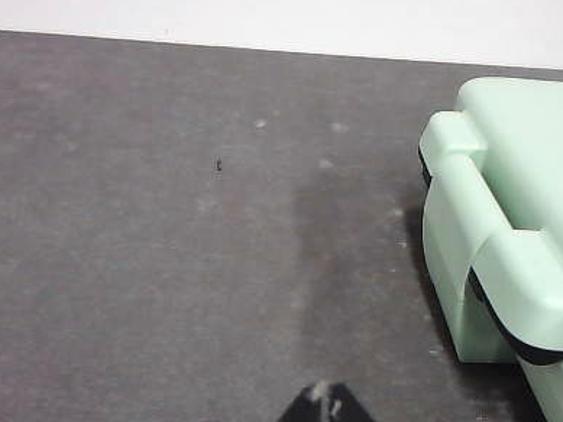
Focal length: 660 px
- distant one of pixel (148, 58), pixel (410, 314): Pixel (148, 58)
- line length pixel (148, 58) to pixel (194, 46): 0.06 m
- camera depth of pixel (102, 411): 0.27 m
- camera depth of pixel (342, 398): 0.11 m
